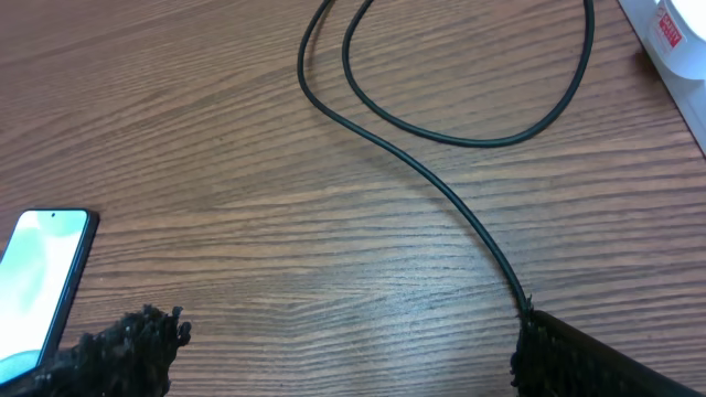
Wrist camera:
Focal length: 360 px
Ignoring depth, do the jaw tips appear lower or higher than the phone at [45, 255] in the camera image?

lower

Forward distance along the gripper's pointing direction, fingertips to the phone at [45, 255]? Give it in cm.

roughly 15.2 centimeters

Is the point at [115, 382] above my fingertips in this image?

no

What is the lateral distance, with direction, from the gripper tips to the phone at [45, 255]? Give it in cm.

23.1 centimeters left

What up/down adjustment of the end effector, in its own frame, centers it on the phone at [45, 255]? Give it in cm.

8.0 centimeters down

